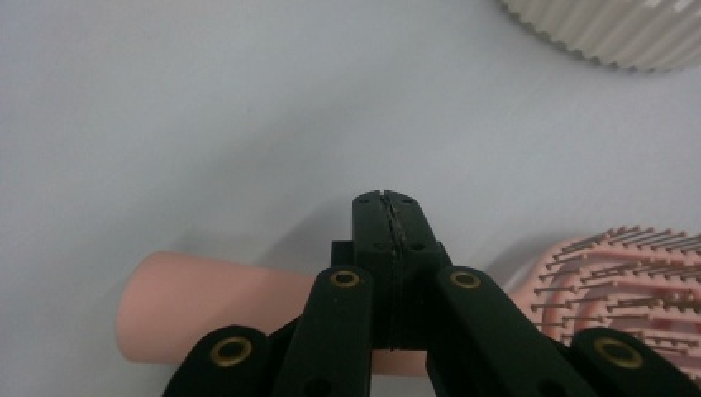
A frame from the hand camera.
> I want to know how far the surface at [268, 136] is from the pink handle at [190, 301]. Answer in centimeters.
Best guess: 7.3 cm.
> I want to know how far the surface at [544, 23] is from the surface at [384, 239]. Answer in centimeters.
Best guess: 12.4 cm.
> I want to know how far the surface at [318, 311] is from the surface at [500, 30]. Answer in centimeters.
Best guess: 15.2 cm.
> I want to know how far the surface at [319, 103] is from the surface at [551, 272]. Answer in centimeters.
Best guess: 10.6 cm.
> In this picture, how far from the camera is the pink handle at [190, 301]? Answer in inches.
Around 3.4 in.
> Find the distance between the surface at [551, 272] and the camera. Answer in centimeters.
Roughly 12.2 cm from the viewpoint.
